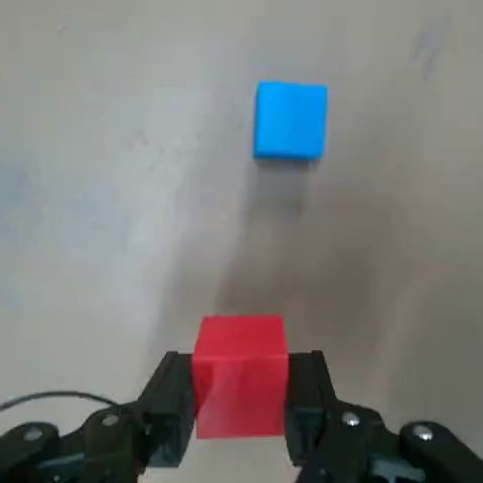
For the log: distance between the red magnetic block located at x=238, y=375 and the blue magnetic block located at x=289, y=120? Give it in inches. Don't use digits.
Five inches
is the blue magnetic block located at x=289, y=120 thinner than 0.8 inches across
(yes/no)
No
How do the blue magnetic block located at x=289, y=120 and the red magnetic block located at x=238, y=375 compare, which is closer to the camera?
The red magnetic block
